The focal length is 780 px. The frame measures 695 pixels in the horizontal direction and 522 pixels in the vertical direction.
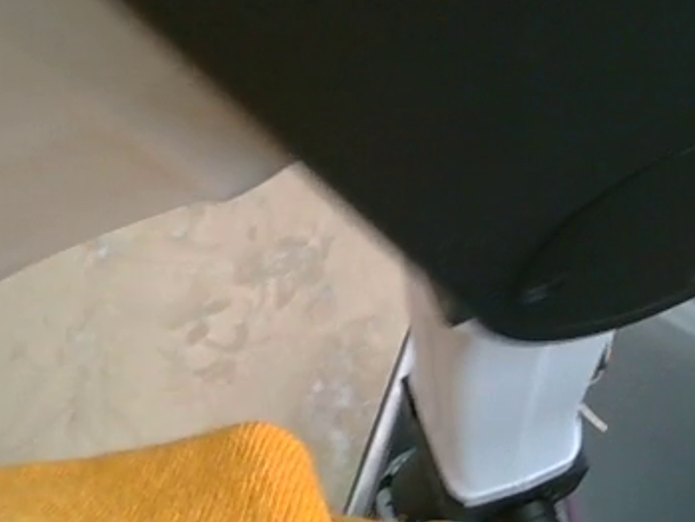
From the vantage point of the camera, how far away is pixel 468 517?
32.5 centimetres

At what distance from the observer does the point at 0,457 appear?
0.392 meters

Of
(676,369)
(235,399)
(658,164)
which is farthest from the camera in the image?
(676,369)

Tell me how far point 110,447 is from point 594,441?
319mm

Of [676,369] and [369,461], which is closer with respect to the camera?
[369,461]

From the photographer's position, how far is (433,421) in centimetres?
27.1

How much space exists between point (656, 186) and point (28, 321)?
1.347 ft

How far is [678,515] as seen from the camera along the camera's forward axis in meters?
0.518

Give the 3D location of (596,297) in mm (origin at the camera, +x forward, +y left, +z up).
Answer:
(114, -37, -5)

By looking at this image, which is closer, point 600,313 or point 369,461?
point 600,313

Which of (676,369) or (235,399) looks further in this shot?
(676,369)

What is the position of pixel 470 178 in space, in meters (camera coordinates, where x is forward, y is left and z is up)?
(0.083, -0.013, 0.009)

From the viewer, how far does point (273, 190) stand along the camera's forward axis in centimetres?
56.0

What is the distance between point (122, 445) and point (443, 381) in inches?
9.73

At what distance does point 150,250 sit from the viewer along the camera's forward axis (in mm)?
494

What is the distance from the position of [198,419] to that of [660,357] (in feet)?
1.212

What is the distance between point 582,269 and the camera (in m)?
0.104

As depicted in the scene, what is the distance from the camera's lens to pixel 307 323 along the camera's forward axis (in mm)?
503

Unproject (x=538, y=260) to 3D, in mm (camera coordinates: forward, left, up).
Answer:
(99, -25, 0)

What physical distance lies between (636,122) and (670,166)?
0.011m

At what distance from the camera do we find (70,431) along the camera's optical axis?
1.351 feet

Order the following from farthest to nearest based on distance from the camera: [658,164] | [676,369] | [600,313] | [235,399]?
[676,369] > [235,399] > [600,313] > [658,164]
